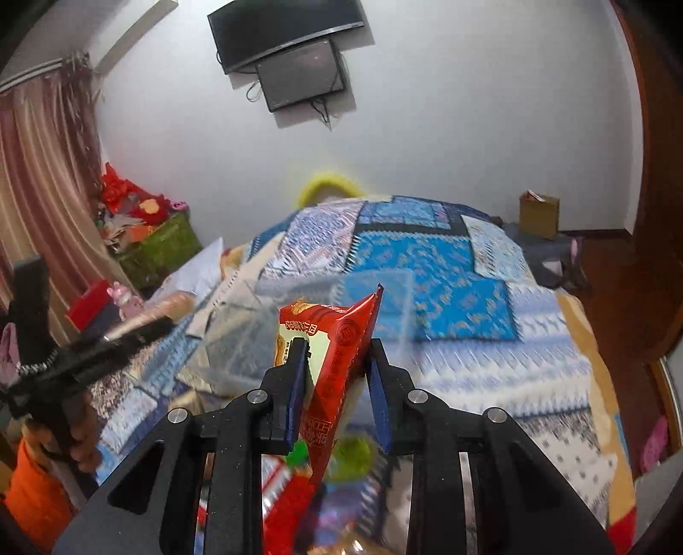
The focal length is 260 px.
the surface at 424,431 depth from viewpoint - 6.4 cm
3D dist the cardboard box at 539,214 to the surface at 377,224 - 92.7 cm
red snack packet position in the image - 330,354
